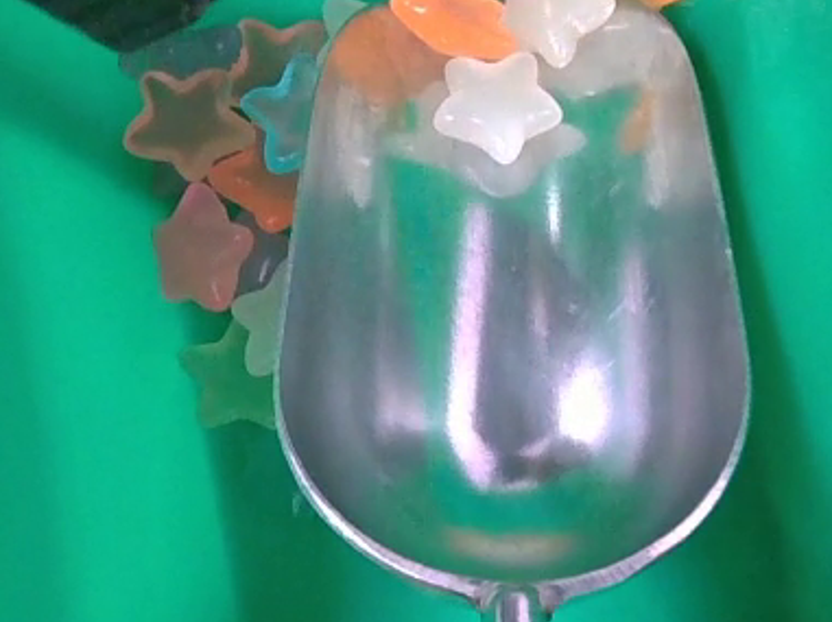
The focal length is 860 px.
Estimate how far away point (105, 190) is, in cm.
13.1
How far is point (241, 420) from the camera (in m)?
0.148
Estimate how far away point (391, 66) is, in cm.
13.2
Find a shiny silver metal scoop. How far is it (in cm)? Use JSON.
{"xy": [514, 367], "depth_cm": 11.3}
